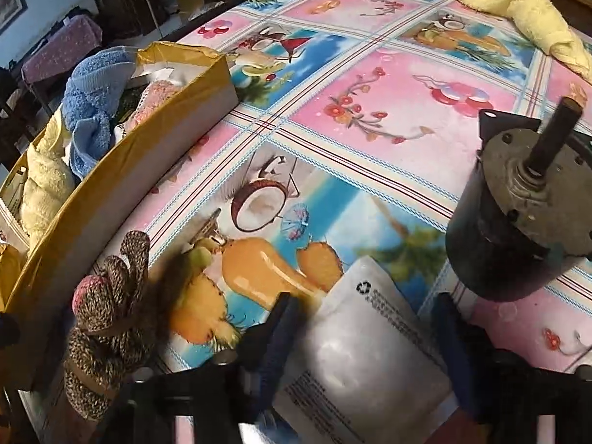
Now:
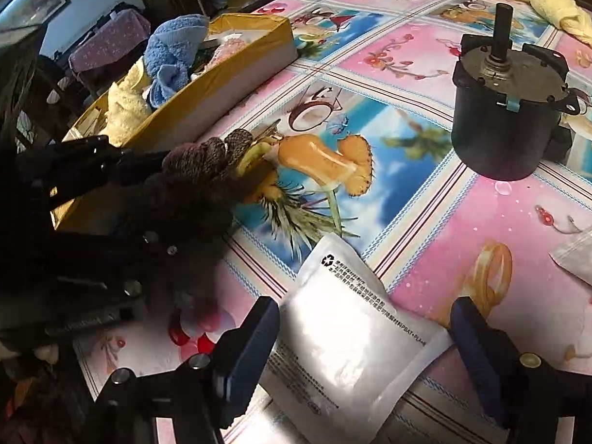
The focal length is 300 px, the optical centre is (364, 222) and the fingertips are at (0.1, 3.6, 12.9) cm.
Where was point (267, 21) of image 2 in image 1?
[202, 55]
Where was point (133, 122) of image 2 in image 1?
[49, 204]
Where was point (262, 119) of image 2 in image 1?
[198, 207]
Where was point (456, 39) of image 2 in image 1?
[437, 74]
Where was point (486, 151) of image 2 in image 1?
[501, 285]
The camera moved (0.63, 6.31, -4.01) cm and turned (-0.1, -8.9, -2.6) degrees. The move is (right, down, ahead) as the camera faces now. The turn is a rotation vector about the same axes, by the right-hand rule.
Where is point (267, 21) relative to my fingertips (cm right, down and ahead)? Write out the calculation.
In image 1: (202, 55)
Lens distortion: too large to triangulate
Estimated depth ~ 22.8 cm
Right of the camera ~ -9.2 cm
Down from the camera ~ -19.2 cm
Offset = (right, down, depth) - fingertips = (-9.2, -19.2, 22.8) - (0.1, 3.6, 12.9) = (-9.3, -22.8, 9.9) cm
Between the fingers? no
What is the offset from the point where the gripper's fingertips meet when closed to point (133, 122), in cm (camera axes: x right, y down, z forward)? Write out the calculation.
In image 1: (49, 204)
Lens distortion: too large to triangulate
Estimated depth ~ 18.2 cm
Right of the camera ~ -19.0 cm
Down from the camera ~ -8.2 cm
Offset = (right, down, depth) - fingertips = (-19.0, -8.2, 18.2) - (0.1, 3.6, 12.9) = (-19.1, -11.8, 5.3) cm
Between the fingers? no
